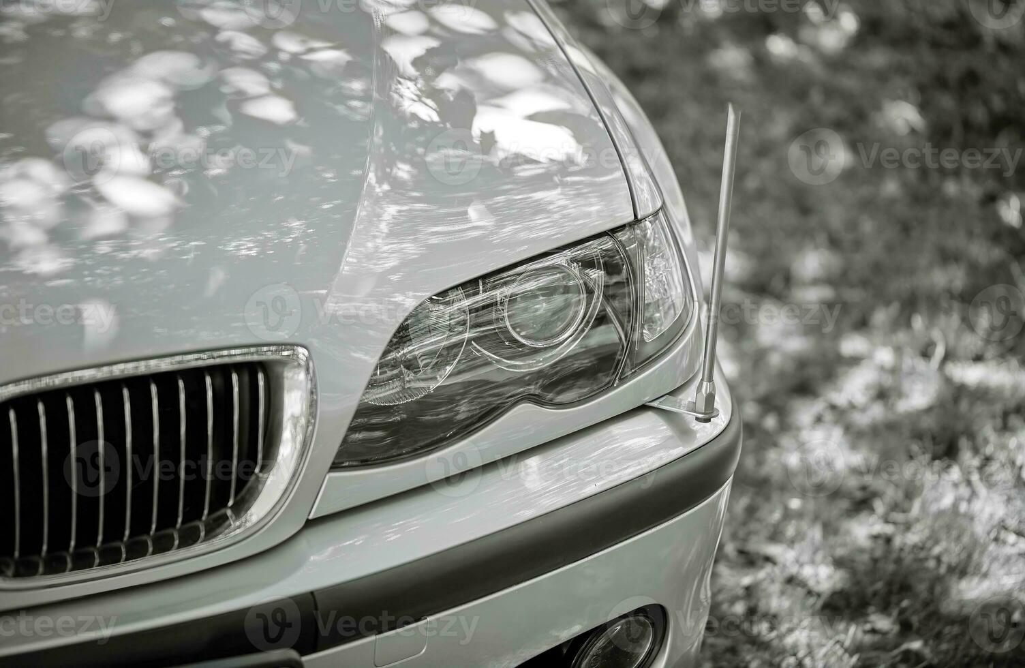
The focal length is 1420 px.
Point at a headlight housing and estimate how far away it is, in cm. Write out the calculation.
Pixel: (524, 342)
Edges: (337, 456), (681, 262)
Size in pixels = √((681 - 337)² + (456 - 262)²) = 395 px
Real size ≈ 37.0 cm
Depth = focal length × real size / size in pixels = 1420 × 37.0 / 395 = 133.0 cm
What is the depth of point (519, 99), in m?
1.421
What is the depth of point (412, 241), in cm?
127.7
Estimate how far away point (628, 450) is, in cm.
135.5
